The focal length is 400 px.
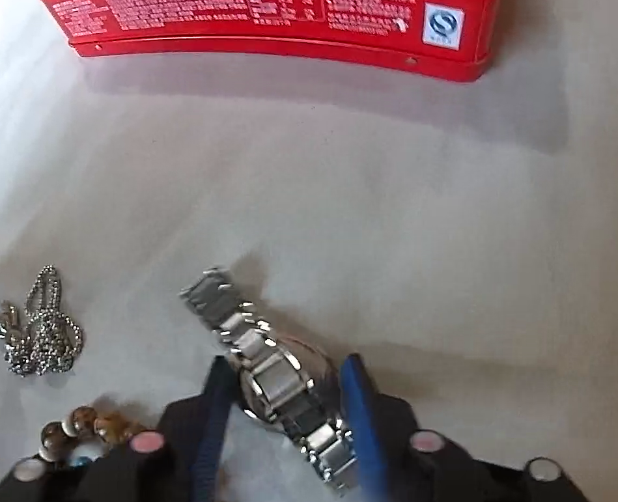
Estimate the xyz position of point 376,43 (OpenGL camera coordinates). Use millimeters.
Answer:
(30, 90, -156)

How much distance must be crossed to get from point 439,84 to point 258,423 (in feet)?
0.509

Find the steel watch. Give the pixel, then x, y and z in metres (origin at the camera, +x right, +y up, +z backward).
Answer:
(280,379), at (-0.008, -0.037, -0.111)

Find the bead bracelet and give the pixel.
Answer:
[92, 424]

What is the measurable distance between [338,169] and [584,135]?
117mm

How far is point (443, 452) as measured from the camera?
72 mm

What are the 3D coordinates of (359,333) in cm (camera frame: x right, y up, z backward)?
(1.6, -2.6, -12.5)

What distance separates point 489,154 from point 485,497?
12.5 cm

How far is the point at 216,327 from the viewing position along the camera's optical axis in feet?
0.412

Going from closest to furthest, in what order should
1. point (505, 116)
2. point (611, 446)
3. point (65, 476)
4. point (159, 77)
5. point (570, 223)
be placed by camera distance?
1. point (65, 476)
2. point (611, 446)
3. point (570, 223)
4. point (505, 116)
5. point (159, 77)

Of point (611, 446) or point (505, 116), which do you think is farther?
point (505, 116)

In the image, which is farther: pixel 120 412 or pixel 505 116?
pixel 505 116

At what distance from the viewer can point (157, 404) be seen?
0.398ft

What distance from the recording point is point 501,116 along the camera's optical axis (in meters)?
0.152

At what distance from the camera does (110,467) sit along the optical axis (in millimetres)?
63

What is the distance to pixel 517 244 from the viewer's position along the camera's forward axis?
13.0 centimetres

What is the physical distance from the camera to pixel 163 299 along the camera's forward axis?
0.446 feet

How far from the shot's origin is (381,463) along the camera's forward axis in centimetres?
7.2

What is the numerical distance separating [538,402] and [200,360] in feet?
0.373
